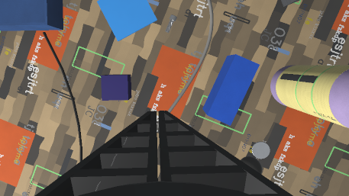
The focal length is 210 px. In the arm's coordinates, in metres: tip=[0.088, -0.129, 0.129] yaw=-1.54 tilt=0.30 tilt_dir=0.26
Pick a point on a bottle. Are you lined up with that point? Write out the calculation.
Bottle: at (345, 95)
Going straight down, the gripper lands at: (166, 87)
Error right in the picture ≈ 0.144 m
Error up in the picture ≈ 0.005 m, ignoring height (the point only appears below the landing spot because of the viewpoint)
Picture right, in the arm's axes = (cos(yaw), sin(yaw)) = (cos(-1.54), sin(-1.54)) = (0.031, -1.000)
Picture up, in the arm's axes = (-sin(yaw), cos(yaw)) = (1.000, 0.031)
Move = error right × picture right + error up × picture up = 0.144 × (0.031, -1.000) + 0.005 × (1.000, 0.031) = (0.009, -0.144) m
Target = tip + move = (0.088, -0.129) + (0.009, -0.144) = (0.097, -0.273) m
Distance to move = √(0.009² + (-0.144)²) = 0.144 m
Lined up (within 0.02 m)? 0.144 ≥ 0.02, so no
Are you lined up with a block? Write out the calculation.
Block: at (116, 87)
Going straight down, the gripper lands at: (166, 87)
Error right in the picture ≈ -0.066 m
Error up in the picture ≈ 0.004 m
Picture right, in the arm's axes = (cos(yaw), sin(yaw)) = (cos(-1.54), sin(-1.54)) = (0.031, -1.000)
Picture up, in the arm's axes = (-sin(yaw), cos(yaw)) = (1.000, 0.031)
Move = error right × picture right + error up × picture up = -0.066 × (0.031, -1.000) + 0.004 × (1.000, 0.031) = (0.002, 0.066) m
Target = tip + move = (0.088, -0.129) + (0.002, 0.066) = (0.090, -0.063) m
Distance to move = √(0.002² + 0.066²) = 0.066 m
Lined up (within 0.02 m)? 0.066 ≥ 0.02, so no
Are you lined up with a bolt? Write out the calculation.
Bolt: at (170, 23)
Going straight down, the gripper lands at: (166, 87)
Error right in the picture ≈ 0.009 m
Error up in the picture ≈ 0.090 m
Picture right, in the arm's axes = (cos(yaw), sin(yaw)) = (cos(-1.54), sin(-1.54)) = (0.031, -1.000)
Picture up, in the arm's axes = (-sin(yaw), cos(yaw)) = (1.000, 0.031)
Move = error right × picture right + error up × picture up = 0.009 × (0.031, -1.000) + 0.090 × (1.000, 0.031) = (0.090, -0.006) m
Target = tip + move = (0.088, -0.129) + (0.090, -0.006) = (0.178, -0.135) m
Distance to move = √(0.090² + (-0.006)²) = 0.090 m
Lined up (within 0.02 m)? 0.090 ≥ 0.02, so no
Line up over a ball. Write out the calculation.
Ball: at (253, 163)
Going straight down, the gripper lands at: (166, 87)
Error right in the picture ≈ 0.111 m
Error up in the picture ≈ -0.098 m
Picture right, in the arm's axes = (cos(yaw), sin(yaw)) = (cos(-1.54), sin(-1.54)) = (0.031, -1.000)
Picture up, in the arm's axes = (-sin(yaw), cos(yaw)) = (1.000, 0.031)
Move = error right × picture right + error up × picture up = 0.111 × (0.031, -1.000) + (-0.098) × (1.000, 0.031) = (-0.095, -0.114) m
Target = tip + move = (0.088, -0.129) + (-0.095, -0.114) = (-0.007, -0.243) m
Distance to move = √((-0.095)² + (-0.114)²) = 0.148 m
Lined up already (within 0.02 m)? 0.148 ≥ 0.02, so no
